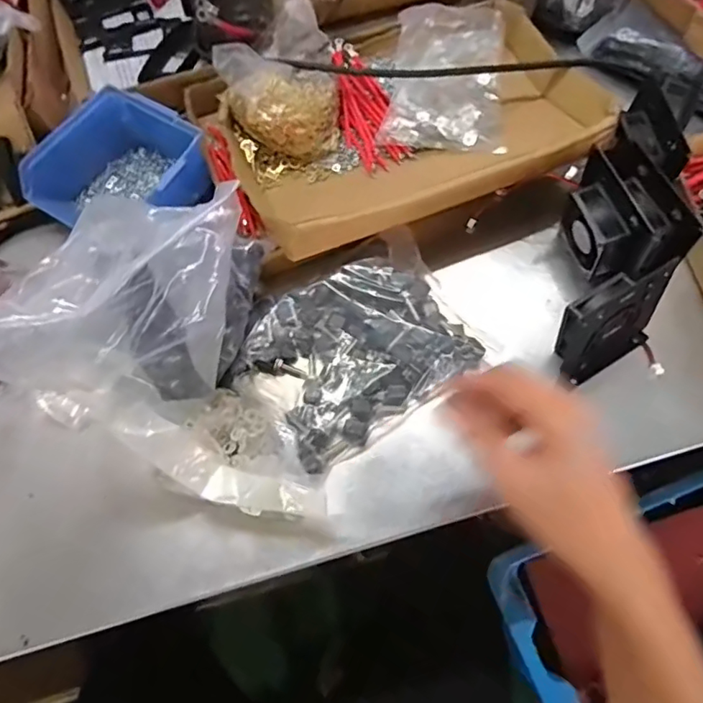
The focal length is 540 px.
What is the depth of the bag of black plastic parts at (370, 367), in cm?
44.8
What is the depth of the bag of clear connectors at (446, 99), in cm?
52.3
